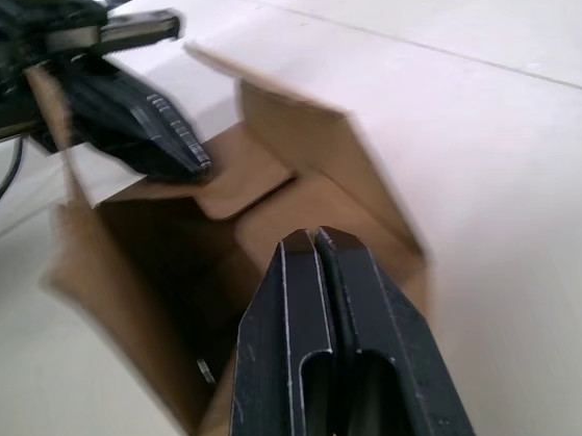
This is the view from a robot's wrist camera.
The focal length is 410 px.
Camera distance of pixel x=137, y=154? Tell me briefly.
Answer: The range from the camera to pixel x=137, y=154 is 0.15 m.
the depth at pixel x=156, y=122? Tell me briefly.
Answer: In camera coordinates, pixel x=156, y=122 has a depth of 0.15 m.
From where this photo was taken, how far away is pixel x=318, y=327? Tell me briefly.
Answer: From the viewpoint of this photo, pixel x=318, y=327 is 0.06 m away.
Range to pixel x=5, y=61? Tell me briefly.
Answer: From the viewpoint of this photo, pixel x=5, y=61 is 0.15 m away.
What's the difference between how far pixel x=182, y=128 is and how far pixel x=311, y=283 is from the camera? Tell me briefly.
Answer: Pixel x=182, y=128 is farther from the camera than pixel x=311, y=283 by 0.08 m.
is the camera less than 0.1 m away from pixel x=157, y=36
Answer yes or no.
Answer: no
